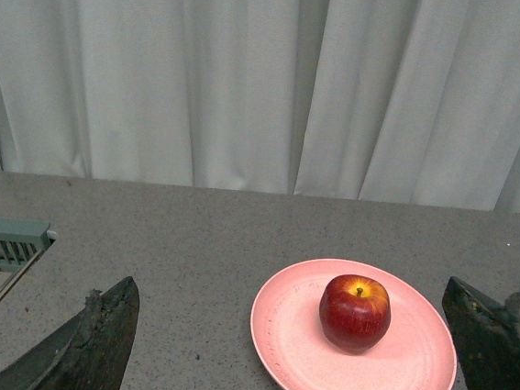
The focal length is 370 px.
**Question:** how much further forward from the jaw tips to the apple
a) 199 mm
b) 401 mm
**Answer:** a

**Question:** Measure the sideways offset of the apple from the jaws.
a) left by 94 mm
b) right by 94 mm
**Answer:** b

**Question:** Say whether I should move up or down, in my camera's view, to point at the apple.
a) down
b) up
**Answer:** a

